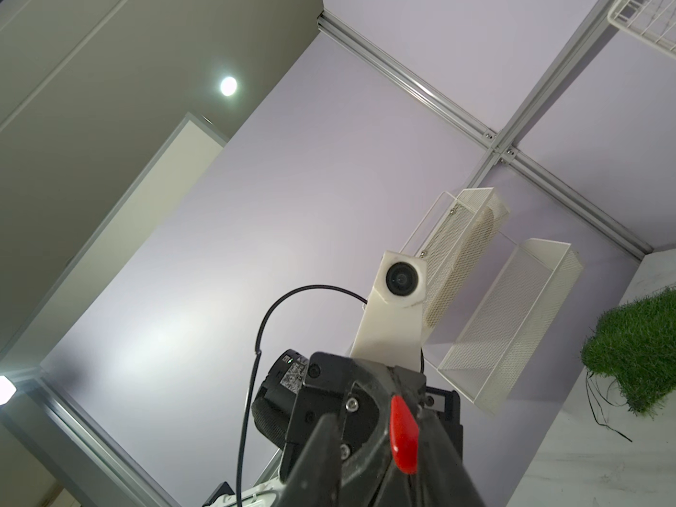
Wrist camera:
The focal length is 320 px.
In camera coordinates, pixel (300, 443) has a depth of 18.9 cm.
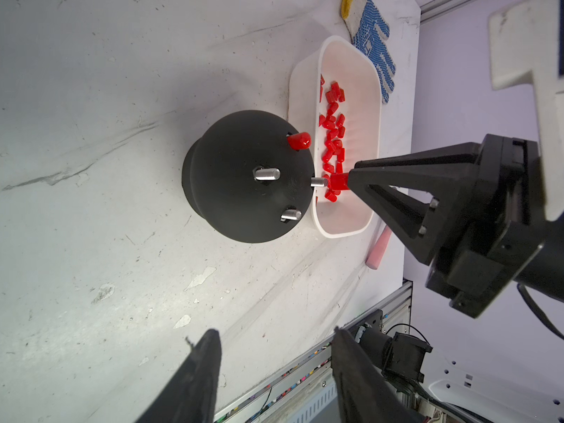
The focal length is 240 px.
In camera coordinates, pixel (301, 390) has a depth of 41.5 cm.
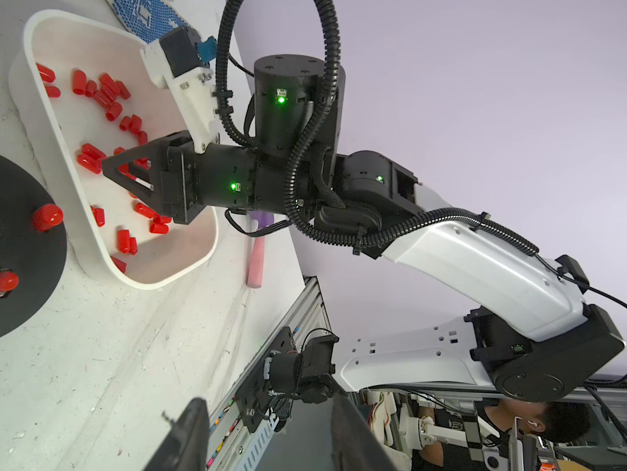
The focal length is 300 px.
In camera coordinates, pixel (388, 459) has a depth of 7.0 cm.
